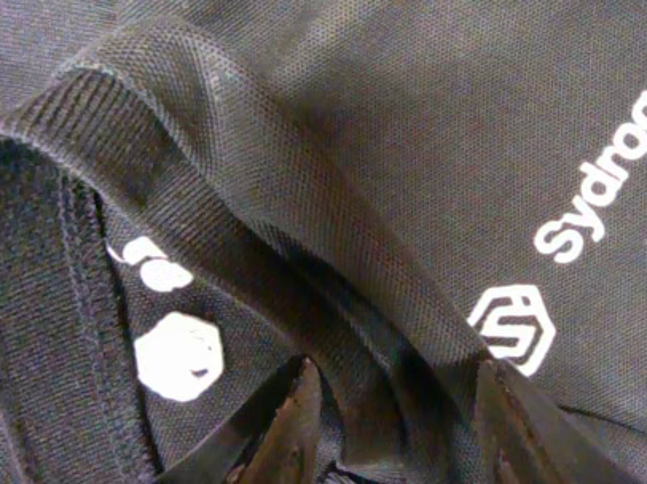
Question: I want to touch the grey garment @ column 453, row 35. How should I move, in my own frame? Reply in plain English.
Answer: I'd say 1 centimetre to the right, 5 centimetres up and 6 centimetres forward.

